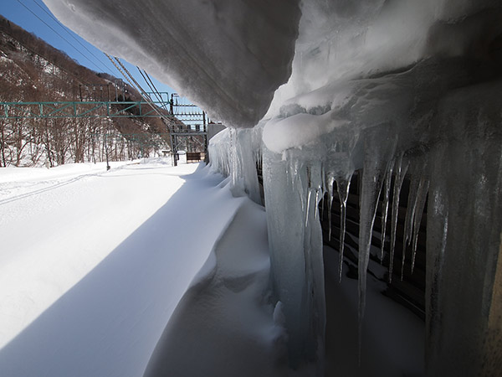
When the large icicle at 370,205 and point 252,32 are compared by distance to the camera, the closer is point 252,32.
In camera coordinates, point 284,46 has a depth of 107.5 cm.
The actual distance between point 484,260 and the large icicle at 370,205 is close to 46.9 cm.
